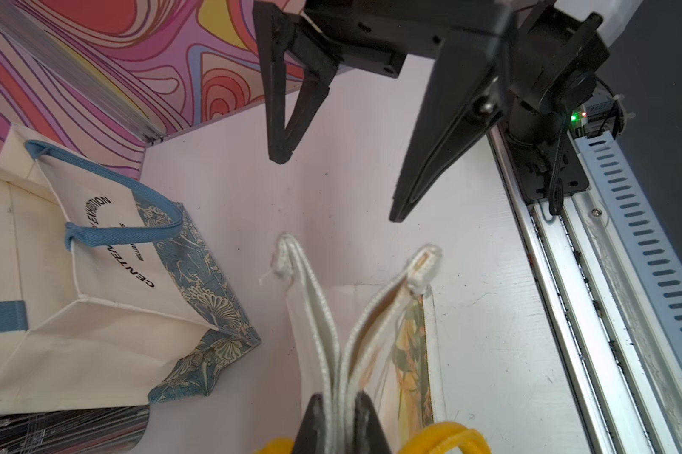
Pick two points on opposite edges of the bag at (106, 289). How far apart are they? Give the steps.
True size ~ 28.2 cm
Edges: (98, 165), (114, 406)
Size in the image = sqrt((114 - 98)**2 + (406 - 165)**2) = 242 px
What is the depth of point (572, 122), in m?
0.386
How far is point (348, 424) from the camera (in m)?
0.085
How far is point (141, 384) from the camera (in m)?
0.320
